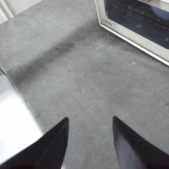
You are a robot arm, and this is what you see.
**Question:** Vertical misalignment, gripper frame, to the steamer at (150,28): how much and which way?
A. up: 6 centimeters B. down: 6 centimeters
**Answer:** A.

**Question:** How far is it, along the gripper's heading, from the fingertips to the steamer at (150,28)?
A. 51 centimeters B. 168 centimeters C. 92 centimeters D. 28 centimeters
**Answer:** D.

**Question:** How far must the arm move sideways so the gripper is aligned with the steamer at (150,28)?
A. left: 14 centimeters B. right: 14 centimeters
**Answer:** B.

